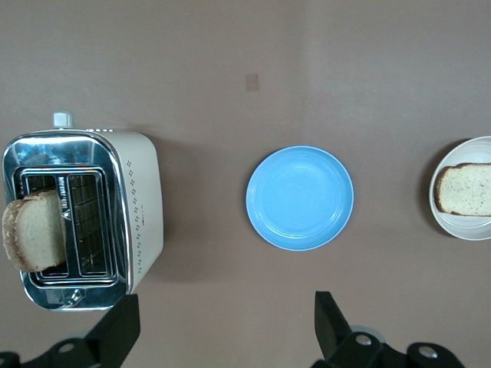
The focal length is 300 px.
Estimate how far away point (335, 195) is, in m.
0.56
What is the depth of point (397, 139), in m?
0.55
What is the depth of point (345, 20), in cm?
51.3
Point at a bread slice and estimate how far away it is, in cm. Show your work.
Pixel: (33, 226)
Opposite edges: (28, 196), (39, 271)
Span in pixels = √((39 − 28)² + (271 − 196)²) = 76 px
True span ≈ 9.6 cm
Distance from the camera = focal length × true span ÷ span in pixels = 300 × 9.6 ÷ 76 = 37.9 cm
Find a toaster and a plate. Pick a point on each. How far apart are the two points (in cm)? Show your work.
Toaster: at (101, 170), depth ≈ 37.3 cm
Plate: at (299, 197), depth ≈ 56.2 cm
Offset across the image ≈ 28.5 cm
Depth offset = 56.2 − 37.3 = 18.9 cm
Total distance = √(offset across the image² + depth offset²) = √(28.5² + 18.9²) = 34.2 cm
